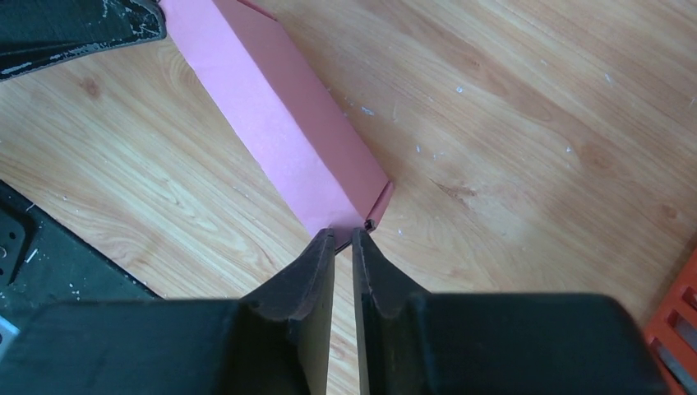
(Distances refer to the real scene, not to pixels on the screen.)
how far away is the spot at pixel [546, 237] from the spot at pixel [77, 206]
Roughly is fine.
Answer: 339 millimetres
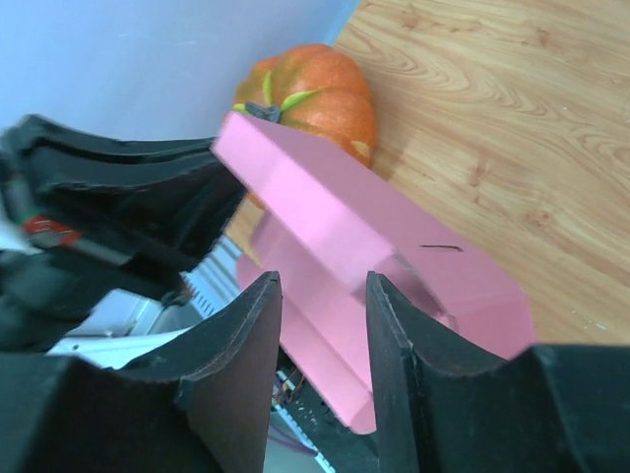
how far away is the spot at pixel [183, 184] from the spot at pixel [147, 291]
Roughly is fine.
Answer: 58 millimetres
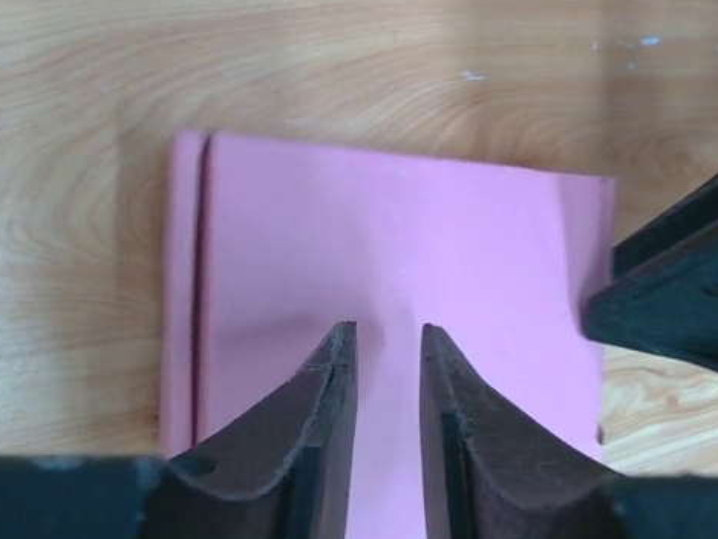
how far away is the spot at pixel [389, 469] from the spot at pixel [49, 233]
Roughly is fine.
Answer: 102 millimetres
